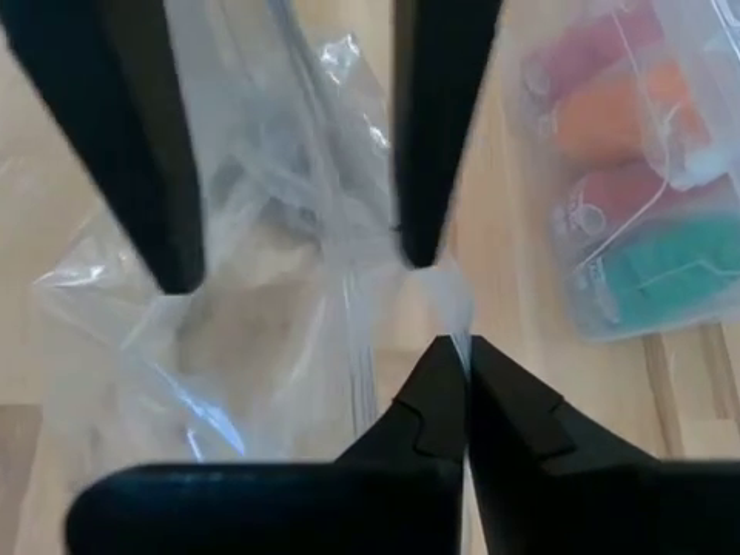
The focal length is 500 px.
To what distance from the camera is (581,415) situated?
0.064 meters

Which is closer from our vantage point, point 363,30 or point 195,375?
point 195,375

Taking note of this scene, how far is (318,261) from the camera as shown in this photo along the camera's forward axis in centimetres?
25.6

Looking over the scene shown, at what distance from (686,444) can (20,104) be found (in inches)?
15.12

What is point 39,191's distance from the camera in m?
0.247

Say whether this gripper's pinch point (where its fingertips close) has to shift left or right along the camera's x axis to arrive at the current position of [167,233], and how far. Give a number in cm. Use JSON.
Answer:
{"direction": "left", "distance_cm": 5.0}

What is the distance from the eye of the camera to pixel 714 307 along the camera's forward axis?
7.87 inches

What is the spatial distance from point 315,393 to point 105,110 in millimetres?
186

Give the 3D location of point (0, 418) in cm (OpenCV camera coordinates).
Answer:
(-14.9, 5.7, 21.3)

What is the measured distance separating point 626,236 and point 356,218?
0.139 m

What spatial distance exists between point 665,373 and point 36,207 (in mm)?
331

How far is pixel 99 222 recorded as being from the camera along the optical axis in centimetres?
24.7

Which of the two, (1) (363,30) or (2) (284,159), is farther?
(1) (363,30)

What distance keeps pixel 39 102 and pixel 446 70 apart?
0.879 ft

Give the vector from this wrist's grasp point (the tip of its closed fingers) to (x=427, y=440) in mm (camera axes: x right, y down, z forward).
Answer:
(-12, 2, -47)

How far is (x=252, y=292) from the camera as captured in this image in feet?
0.809

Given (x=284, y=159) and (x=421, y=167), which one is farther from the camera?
(x=284, y=159)

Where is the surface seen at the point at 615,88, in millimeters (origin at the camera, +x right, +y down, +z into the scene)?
(124, -95, 239)

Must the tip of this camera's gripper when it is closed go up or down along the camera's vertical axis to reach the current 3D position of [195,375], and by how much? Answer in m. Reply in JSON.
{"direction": "down", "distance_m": 0.026}

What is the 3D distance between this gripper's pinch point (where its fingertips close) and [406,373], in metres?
0.137

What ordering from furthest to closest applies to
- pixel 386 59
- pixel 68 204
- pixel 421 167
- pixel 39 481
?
pixel 386 59
pixel 68 204
pixel 39 481
pixel 421 167

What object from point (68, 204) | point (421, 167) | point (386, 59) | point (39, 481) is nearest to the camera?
point (421, 167)

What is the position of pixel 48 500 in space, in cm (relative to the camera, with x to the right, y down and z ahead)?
(-12.6, 8.8, 20.5)

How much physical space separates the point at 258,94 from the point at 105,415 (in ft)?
0.588

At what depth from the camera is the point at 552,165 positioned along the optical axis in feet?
0.962

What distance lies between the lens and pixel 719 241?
0.623 ft

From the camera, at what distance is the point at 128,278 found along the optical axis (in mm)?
240
